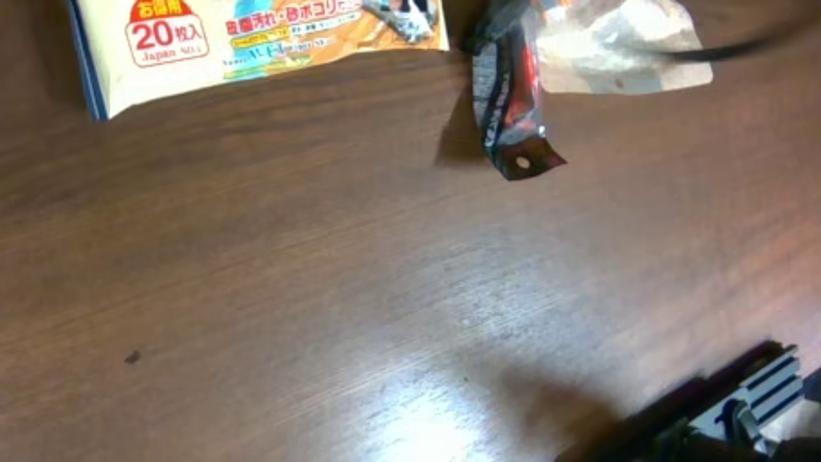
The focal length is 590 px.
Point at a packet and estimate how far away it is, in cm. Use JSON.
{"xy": [186, 27], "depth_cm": 29.5}
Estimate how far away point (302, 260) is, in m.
0.363
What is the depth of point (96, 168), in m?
0.308
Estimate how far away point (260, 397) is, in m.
0.360
